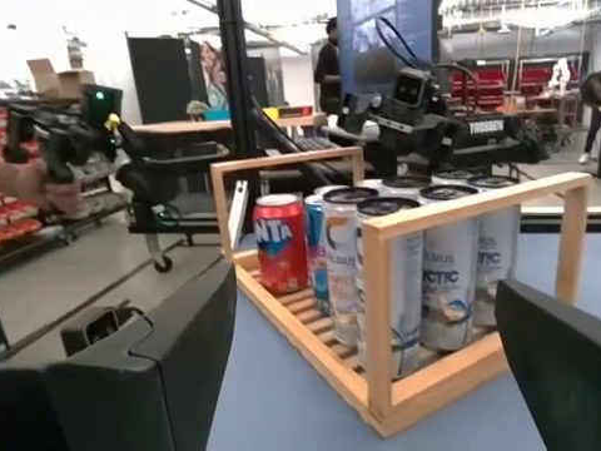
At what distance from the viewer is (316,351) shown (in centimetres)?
40.7

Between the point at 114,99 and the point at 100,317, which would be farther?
the point at 114,99

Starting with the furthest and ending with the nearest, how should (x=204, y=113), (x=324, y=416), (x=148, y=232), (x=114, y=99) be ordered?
1. (x=204, y=113)
2. (x=148, y=232)
3. (x=114, y=99)
4. (x=324, y=416)

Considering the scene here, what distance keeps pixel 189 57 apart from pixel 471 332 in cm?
489.6

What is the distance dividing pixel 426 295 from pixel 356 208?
0.379 feet

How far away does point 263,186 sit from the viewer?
0.841 m

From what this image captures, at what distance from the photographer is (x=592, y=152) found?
4419 mm

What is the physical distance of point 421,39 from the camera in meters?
0.992

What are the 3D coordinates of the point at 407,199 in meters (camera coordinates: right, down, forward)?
(0.097, -0.023, 0.357)

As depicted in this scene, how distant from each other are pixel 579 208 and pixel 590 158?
5.160 m

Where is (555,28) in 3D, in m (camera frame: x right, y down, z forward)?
(2.938, -2.284, 4.325)

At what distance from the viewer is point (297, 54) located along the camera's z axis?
4.864 meters

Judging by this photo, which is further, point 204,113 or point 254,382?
point 204,113

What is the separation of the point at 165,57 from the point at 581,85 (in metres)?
4.738

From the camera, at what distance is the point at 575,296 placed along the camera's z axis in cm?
41.4

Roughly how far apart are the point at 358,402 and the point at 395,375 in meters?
0.043

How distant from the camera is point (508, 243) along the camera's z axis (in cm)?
37.5

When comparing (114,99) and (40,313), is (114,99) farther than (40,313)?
No

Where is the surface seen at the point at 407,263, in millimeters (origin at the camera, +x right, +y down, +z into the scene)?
(89, 31, 326)

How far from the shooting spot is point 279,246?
21.84 inches

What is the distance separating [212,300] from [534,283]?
1.952ft

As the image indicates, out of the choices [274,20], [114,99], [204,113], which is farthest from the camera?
[274,20]

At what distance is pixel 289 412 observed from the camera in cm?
35.7
